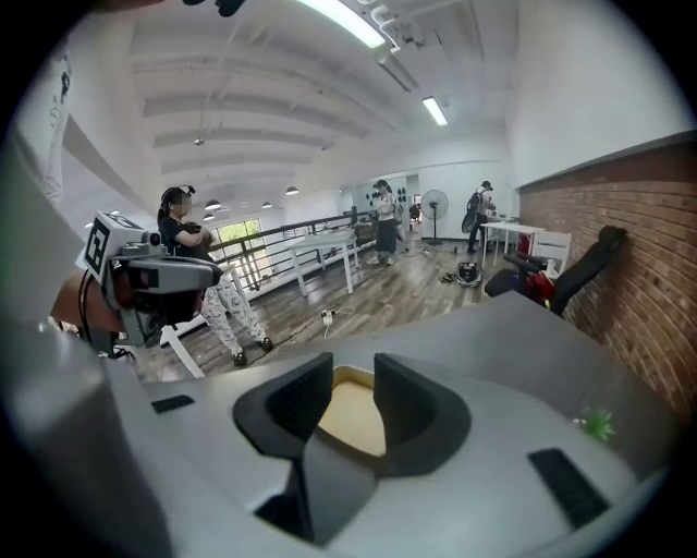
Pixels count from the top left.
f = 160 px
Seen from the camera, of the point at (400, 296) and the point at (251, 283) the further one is the point at (251, 283).
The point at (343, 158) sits 4.9 meters from the camera.
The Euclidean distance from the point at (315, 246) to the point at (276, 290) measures 1.3 meters.
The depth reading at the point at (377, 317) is 1.7 meters.
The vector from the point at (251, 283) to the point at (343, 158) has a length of 5.0 meters.
